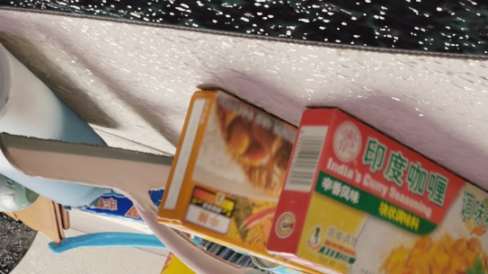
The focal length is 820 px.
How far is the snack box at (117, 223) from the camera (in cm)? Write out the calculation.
Edge pixels: (73, 222), (146, 224)
Real size: about 8.9 cm
Apparent size = sqrt((146 - 73)^2 + (224 - 222)^2) = 73 px
Distance from the camera = focal length * real size / apparent size = 820 * 8.9 / 73 = 100.0 cm
